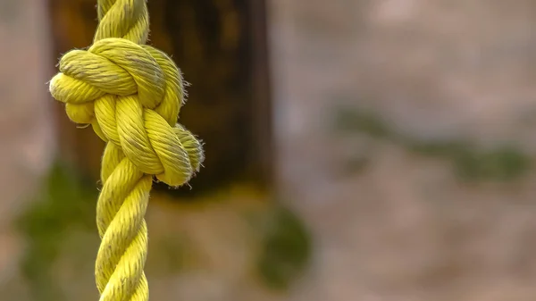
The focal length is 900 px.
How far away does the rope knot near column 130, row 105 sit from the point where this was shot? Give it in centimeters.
31.7 cm

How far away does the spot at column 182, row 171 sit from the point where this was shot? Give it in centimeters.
32.2 cm

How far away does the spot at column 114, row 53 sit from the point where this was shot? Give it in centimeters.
31.4 cm

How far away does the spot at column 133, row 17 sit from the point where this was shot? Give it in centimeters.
31.6 cm

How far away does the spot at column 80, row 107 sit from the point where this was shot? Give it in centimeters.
32.4 cm

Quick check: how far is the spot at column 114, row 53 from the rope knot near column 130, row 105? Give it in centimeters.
1.9 cm

